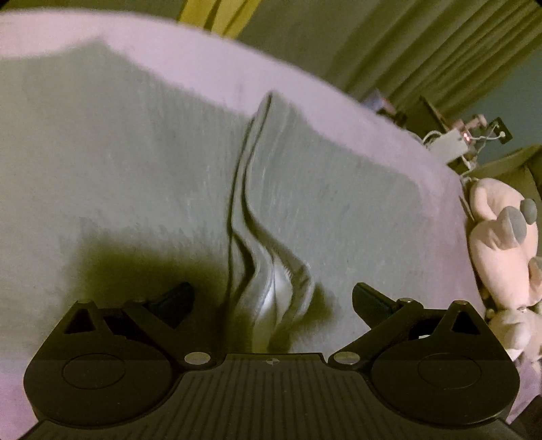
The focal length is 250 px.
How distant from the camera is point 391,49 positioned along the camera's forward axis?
38.29 inches

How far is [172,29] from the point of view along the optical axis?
0.910ft

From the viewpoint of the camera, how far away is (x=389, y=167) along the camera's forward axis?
15.43 inches

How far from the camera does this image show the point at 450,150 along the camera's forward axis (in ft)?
3.481

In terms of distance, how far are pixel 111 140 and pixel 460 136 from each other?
145.2 cm

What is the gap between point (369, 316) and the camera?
0.380ft

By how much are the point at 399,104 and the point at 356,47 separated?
542 mm

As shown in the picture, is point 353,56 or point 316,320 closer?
point 316,320

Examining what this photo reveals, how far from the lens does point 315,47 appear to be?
3.256 ft

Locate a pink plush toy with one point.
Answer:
(501, 244)

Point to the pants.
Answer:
[135,162]

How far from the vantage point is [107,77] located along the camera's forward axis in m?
0.178

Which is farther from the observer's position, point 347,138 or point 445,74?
point 445,74

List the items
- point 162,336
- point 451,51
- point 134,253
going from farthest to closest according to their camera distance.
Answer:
point 451,51 > point 134,253 > point 162,336

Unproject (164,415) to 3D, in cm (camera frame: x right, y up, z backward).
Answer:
(-2.4, -4.1, -3.9)

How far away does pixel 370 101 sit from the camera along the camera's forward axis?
113.2 cm

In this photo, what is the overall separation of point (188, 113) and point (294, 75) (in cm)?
26.1

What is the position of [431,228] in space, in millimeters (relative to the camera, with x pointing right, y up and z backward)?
(287, -8, -399)

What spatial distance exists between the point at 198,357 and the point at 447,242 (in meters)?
0.516
